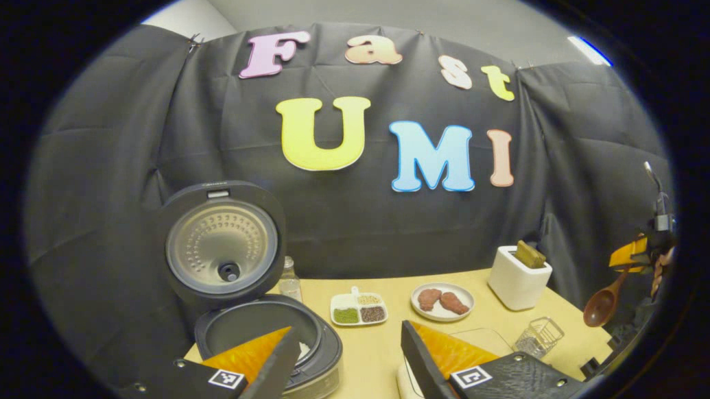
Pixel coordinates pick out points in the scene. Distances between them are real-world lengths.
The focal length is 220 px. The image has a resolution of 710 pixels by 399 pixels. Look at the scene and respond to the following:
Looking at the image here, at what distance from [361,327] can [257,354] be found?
0.53 meters

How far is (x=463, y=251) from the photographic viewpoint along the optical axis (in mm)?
909

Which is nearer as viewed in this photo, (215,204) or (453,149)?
(215,204)

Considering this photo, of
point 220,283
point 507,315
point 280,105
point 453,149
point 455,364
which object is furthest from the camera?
point 453,149

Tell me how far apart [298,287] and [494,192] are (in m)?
0.96

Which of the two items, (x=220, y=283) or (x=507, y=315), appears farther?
(x=507, y=315)

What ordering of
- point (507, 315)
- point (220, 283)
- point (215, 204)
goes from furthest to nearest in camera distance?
point (507, 315) → point (220, 283) → point (215, 204)

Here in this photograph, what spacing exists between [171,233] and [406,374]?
528 millimetres

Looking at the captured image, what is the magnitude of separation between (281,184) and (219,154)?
0.31m

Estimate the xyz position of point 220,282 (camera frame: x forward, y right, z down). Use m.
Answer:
(0.349, -0.271, 0.180)

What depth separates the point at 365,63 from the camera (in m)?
0.80

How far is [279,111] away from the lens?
774 mm

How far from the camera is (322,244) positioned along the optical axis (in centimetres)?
83.5

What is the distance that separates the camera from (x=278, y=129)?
2.556 feet

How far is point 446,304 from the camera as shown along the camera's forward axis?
0.58 metres

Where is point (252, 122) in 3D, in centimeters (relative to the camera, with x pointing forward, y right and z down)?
(76.3, -40.5, -36.4)

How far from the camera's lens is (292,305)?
389 mm

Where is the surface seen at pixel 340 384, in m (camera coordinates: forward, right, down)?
(0.294, -0.028, 0.430)

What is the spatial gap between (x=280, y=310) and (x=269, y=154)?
63.2 cm

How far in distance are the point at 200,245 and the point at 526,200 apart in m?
1.36

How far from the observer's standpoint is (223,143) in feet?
2.47

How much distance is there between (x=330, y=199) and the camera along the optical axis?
2.710ft

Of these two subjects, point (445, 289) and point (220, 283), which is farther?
point (445, 289)
